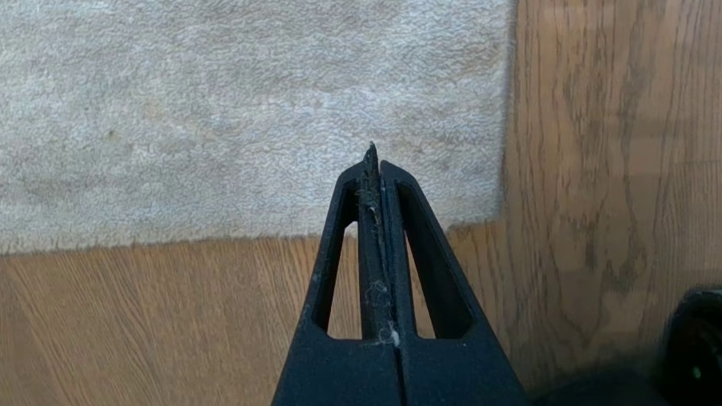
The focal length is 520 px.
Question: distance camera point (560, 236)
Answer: 49.9 cm from the camera.

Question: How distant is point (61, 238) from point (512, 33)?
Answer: About 44.8 cm, straight-line.

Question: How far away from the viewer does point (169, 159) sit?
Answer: Somewhere near 45.1 cm.

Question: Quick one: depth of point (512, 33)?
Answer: Approximately 42.1 cm.

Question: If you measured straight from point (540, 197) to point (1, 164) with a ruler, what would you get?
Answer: About 49.3 cm, straight-line.

